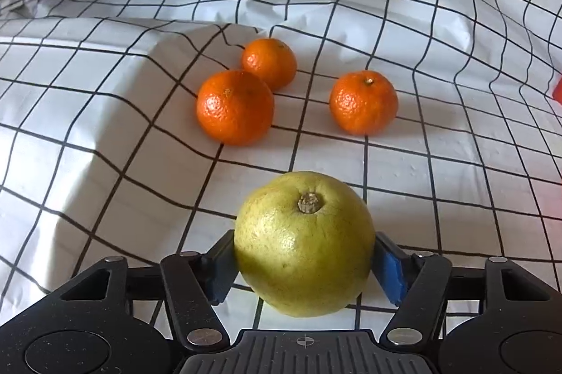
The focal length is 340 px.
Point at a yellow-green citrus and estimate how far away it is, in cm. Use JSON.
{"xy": [303, 242], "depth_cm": 10.6}
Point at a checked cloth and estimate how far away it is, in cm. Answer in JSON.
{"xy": [76, 130], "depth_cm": 16.2}
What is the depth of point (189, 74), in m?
0.22
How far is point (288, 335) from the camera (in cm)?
6.1
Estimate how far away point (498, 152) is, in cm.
24.7
